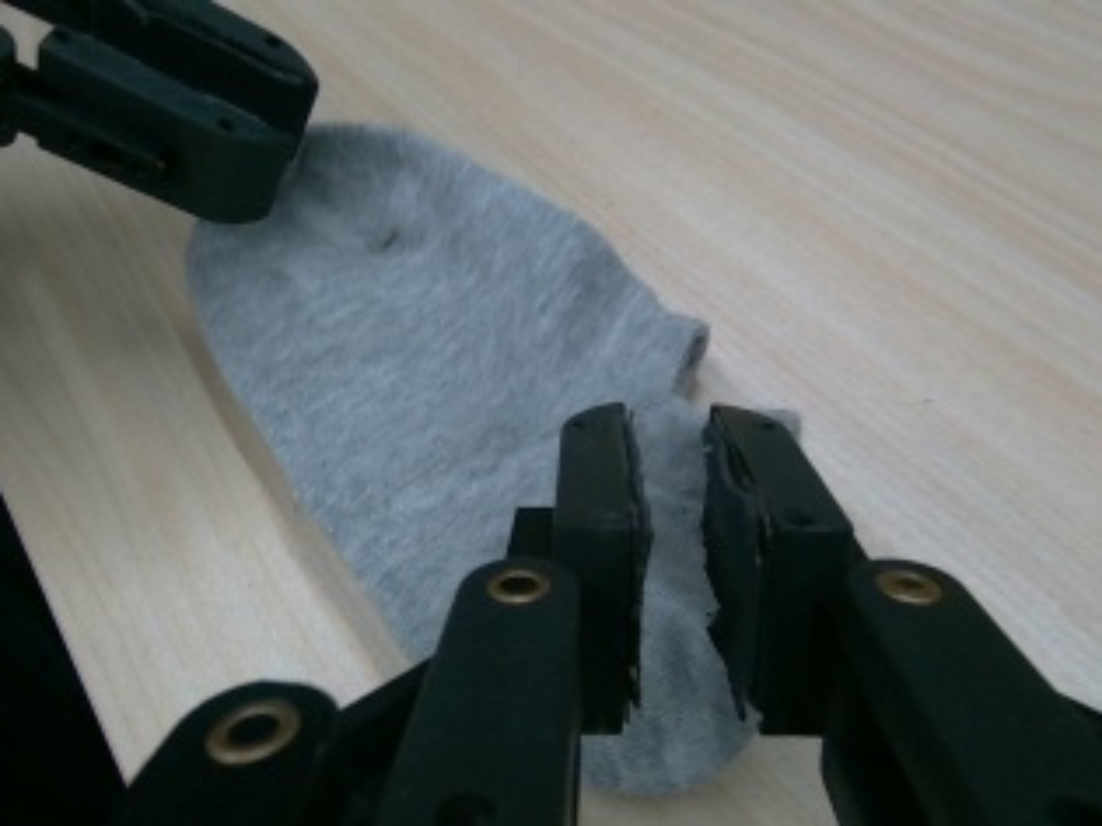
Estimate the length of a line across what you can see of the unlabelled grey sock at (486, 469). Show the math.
Physical span ≈ 8.2 cm
Edge pixels: (354, 565), (692, 323)
Apparent span = √((692 - 354)² + (565 - 323)²) = 416 px
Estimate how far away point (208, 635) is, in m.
0.147
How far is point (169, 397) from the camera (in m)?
0.177
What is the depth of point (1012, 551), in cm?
14.0
